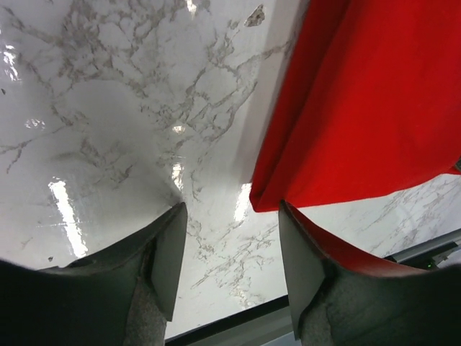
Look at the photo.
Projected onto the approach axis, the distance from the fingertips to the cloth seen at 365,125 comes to 4.0 centimetres.
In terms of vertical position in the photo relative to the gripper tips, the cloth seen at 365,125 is further up.
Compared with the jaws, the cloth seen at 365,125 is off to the right.
